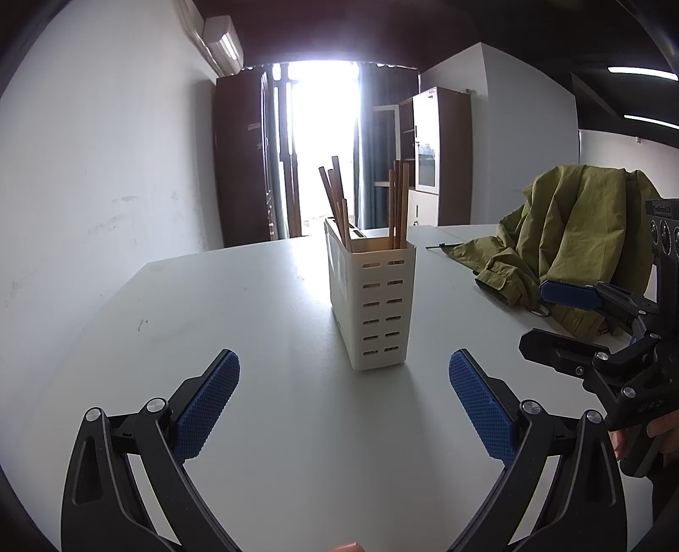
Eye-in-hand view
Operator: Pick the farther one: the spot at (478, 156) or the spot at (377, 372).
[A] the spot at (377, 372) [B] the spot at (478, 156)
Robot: [B]
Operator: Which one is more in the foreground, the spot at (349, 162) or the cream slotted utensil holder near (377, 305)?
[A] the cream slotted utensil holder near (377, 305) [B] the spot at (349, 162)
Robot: [A]
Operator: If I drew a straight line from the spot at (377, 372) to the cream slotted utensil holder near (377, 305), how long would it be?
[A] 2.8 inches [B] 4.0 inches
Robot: [B]
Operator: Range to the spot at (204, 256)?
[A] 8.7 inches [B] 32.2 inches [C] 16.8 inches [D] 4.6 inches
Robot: [B]
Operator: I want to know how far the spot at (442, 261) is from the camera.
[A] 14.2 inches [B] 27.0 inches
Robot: [B]
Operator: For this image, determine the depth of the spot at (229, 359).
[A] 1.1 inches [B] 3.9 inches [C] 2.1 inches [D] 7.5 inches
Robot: [B]
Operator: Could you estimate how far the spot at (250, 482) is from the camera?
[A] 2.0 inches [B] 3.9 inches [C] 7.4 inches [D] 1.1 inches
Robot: [C]
